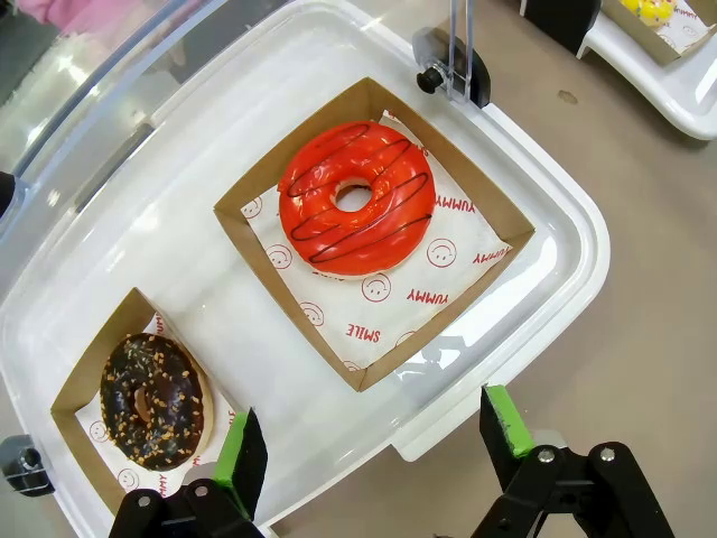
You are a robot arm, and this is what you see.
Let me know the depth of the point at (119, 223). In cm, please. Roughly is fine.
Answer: 29 centimeters.
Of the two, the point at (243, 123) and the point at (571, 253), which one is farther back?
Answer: The point at (243, 123).
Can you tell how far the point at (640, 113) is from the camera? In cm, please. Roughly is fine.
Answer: 24 centimeters.
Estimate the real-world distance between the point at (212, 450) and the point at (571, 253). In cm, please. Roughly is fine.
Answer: 25 centimeters.
